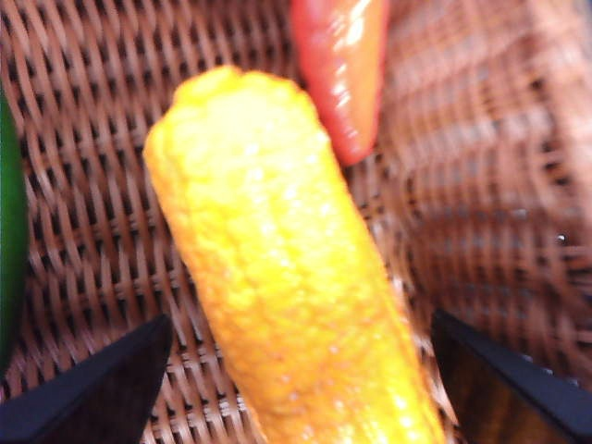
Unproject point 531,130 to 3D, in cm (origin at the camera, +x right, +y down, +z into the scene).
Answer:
(5.3, -2.1, 9.8)

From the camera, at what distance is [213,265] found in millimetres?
93

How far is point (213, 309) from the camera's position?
0.317ft

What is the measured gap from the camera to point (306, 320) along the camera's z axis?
93 mm

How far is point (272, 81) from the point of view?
93 mm

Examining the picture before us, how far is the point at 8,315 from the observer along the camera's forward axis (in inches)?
4.07

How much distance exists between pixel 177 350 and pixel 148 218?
4.4 centimetres

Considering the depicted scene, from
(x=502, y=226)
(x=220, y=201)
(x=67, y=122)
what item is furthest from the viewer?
(x=67, y=122)

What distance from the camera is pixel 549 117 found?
0.308 ft

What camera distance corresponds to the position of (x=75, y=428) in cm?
8.0

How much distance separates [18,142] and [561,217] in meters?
0.139

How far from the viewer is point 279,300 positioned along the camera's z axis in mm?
92

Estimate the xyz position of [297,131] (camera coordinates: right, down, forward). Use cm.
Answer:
(-0.1, -2.0, 9.2)

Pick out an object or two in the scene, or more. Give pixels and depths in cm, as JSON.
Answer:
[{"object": "carrot", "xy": [343, 65], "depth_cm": 11.4}, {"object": "woven basket", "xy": [462, 186], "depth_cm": 11.6}, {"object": "corn", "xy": [286, 278], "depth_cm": 9.1}]

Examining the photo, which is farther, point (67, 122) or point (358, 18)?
point (67, 122)

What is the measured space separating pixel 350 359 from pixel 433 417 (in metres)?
0.031

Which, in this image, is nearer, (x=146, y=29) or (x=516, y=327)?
(x=516, y=327)

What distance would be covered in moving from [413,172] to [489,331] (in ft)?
0.167
